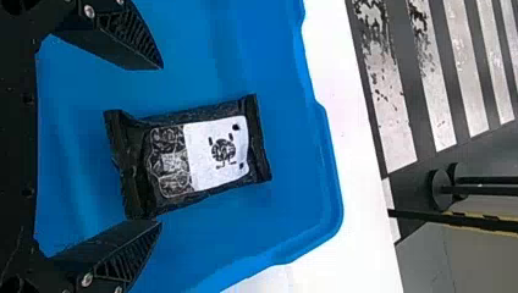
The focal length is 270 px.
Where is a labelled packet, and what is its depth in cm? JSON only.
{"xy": [187, 154], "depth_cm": 21.7}
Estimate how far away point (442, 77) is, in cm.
231.2
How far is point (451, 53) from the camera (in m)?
2.48
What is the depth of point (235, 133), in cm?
24.6
